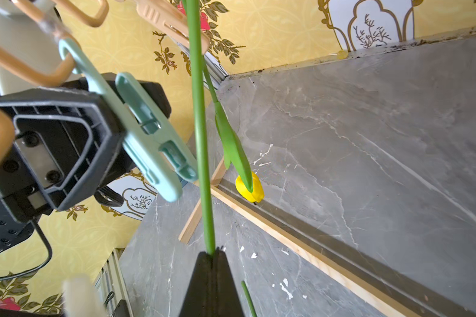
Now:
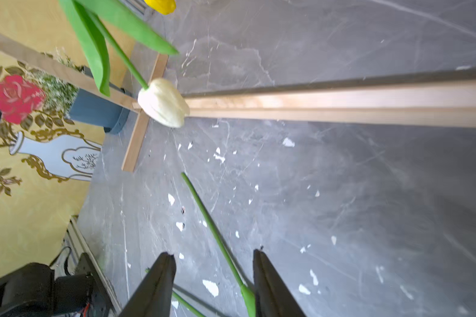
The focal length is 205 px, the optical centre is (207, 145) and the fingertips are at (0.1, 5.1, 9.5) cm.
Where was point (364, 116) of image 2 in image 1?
out of view
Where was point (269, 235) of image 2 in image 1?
out of view
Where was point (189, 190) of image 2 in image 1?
[248, 305]
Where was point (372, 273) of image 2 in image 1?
out of view
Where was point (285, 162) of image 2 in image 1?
out of view
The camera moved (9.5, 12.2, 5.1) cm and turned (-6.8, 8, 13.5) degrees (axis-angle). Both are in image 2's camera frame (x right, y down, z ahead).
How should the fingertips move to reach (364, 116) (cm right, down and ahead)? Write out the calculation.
Match in image 1: out of view, so can't triangulate
Depth by eye: about 17.4 cm
Right of the camera = (x - centre x) * depth / focal length = (364 - 207) * 17.4 / 205 = 13.3 cm
Down from the camera = (y - centre y) * depth / focal length = (116 - 145) * 17.4 / 205 = -2.5 cm
From the fingertips = (right, down, depth) - fingertips = (13.3, -2.5, 17.4) - (0.1, 5.1, 9.5) = (13.2, -7.6, 7.9) cm
Between the fingers? no
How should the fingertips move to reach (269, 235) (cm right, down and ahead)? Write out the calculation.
Match in image 1: out of view, so can't triangulate
Depth by eye: about 21.2 cm
Right of the camera: about 6.4 cm
Down from the camera: about 8.7 cm
From the fingertips = (right, down, depth) - fingertips = (6.4, 8.7, 21.2) - (0.1, 5.1, 9.5) = (6.3, 3.6, 11.7) cm
Between the fingers? no
